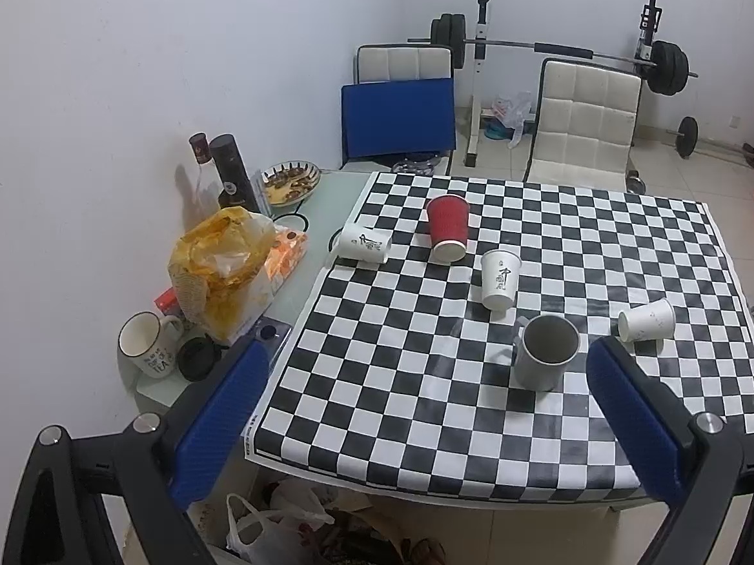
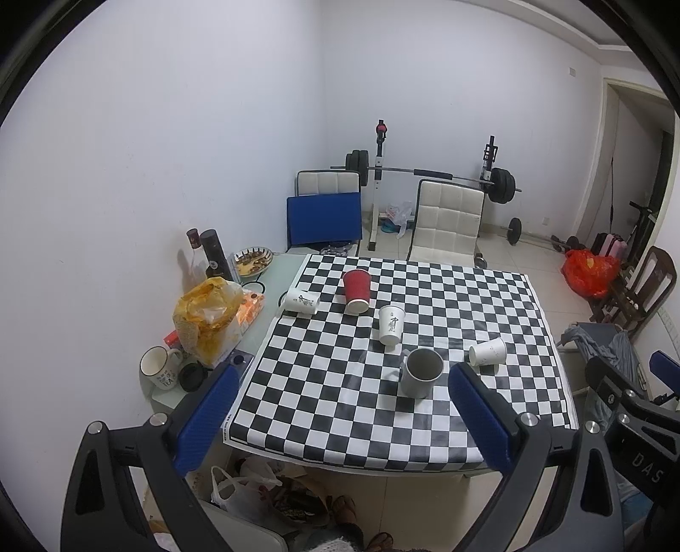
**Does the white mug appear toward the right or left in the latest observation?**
left

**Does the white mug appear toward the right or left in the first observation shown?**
left

